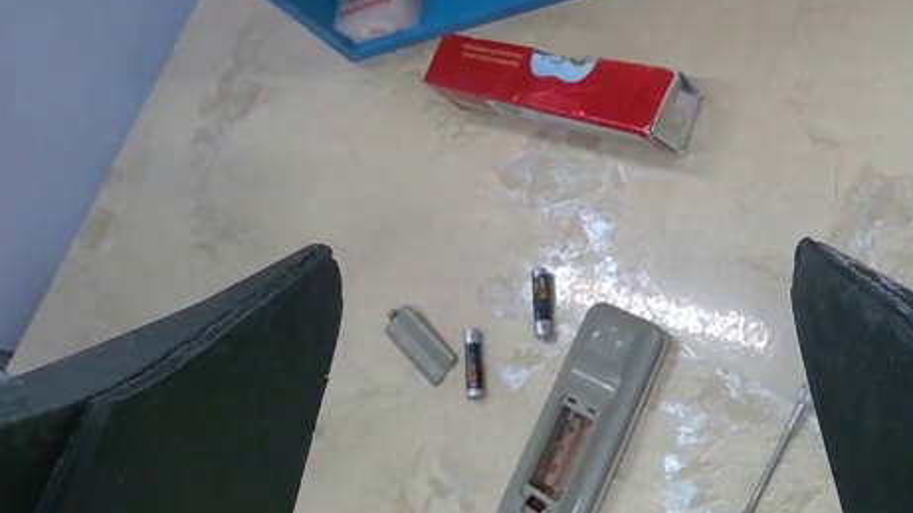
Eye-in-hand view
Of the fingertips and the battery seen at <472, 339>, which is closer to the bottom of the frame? The battery seen at <472, 339>
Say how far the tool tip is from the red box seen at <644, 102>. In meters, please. 0.302 m
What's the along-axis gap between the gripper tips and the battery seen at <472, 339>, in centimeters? 14.3 cm
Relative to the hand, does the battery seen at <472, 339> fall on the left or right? Left
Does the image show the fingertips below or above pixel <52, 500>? Above
